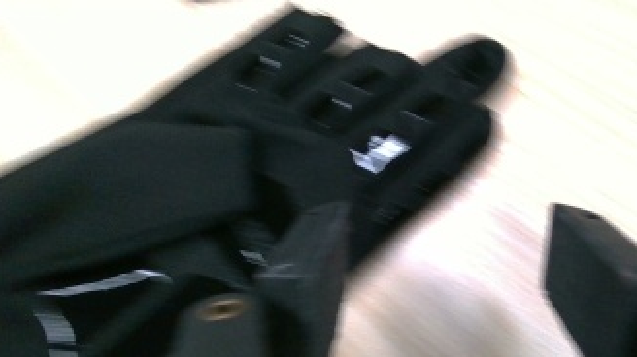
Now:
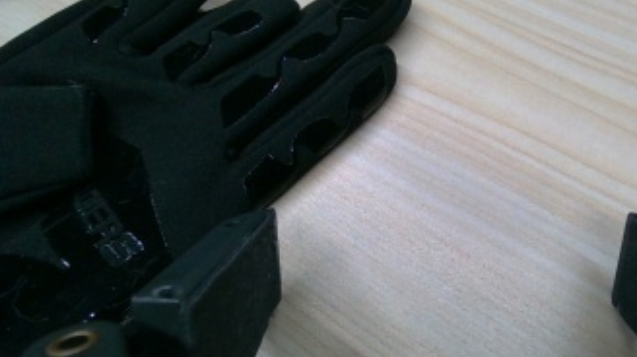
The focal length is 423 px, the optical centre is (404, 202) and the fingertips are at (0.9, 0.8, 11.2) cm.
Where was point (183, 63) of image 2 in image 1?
[321, 112]
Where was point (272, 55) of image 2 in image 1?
[393, 109]
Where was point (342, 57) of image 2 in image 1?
[452, 115]
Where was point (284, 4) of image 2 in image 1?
[403, 63]
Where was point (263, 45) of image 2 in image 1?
[386, 101]
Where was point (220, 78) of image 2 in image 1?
[353, 129]
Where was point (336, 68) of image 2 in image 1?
[447, 126]
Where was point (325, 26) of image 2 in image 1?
[438, 86]
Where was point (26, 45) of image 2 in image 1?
[193, 88]
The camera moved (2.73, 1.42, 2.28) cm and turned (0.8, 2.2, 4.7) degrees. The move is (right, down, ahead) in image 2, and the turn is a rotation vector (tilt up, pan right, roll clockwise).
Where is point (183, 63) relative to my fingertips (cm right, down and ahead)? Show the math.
Same point in image 1: (321, 112)
Lens distortion: small
Without the rotation = (321, 112) rotated by (-0.8, -2.2, -4.7) degrees = (297, 125)
Parallax in x = 297 - 183 = 114 px
Pixels from centre = 297 - 404 = -107 px
Depth = (focal length * move right - pixels from centre * move ahead) / parallax = (423 * 2.73 - (-107) * 2.28) / 114 = (1154.79 - (-243.96)) / 114 = 1398.75 / 114 = 12.3 cm
Right of the camera = (x - centre x) * depth / focal length = (183 - 404) * 12.3 / 423 = -6.4 cm
Down from the camera = (y - centre y) * depth / focal length = (63 - 202) * 12.3 / 423 = -4.0 cm
Offset = (right, down, depth) - fingertips = (-6.4, -4.0, 12.3) - (0.9, 0.8, 11.2) = (-7.3, -4.8, 1.1) cm
Would closing now pinch that exact spot? no
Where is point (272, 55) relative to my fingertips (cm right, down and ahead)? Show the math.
Same point in image 1: (393, 109)
Lens distortion: small
Without the rotation = (393, 109) rotated by (-0.8, -2.2, -4.7) degrees = (369, 117)
Parallax in x = 369 - 272 = 97 px
Pixels from centre = 369 - 404 = -35 px
Depth = (focal length * move right - pixels from centre * move ahead) / parallax = (423 * 2.73 - (-35) * 2.28) / 97 = (1154.79 - (-79.8)) / 97 = 1234.59 / 97 = 12.7 cm
Right of the camera = (x - centre x) * depth / focal length = (272 - 404) * 12.7 / 423 = -4.0 cm
Down from the camera = (y - centre y) * depth / focal length = (55 - 202) * 12.7 / 423 = -4.4 cm
Offset = (right, down, depth) - fingertips = (-4.0, -4.4, 12.7) - (0.9, 0.8, 11.2) = (-4.9, -5.2, 1.5) cm
Would closing now pinch that exact spot? no
